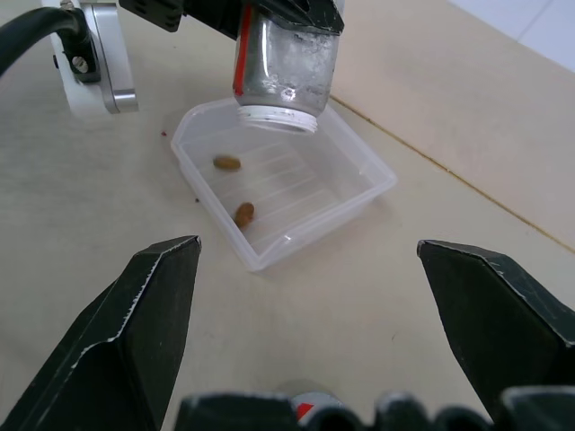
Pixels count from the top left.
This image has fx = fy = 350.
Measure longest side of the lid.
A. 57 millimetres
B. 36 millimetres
B
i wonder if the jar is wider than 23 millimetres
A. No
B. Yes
B
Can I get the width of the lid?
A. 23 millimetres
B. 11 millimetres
B
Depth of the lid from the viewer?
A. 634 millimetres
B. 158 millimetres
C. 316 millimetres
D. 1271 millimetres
B
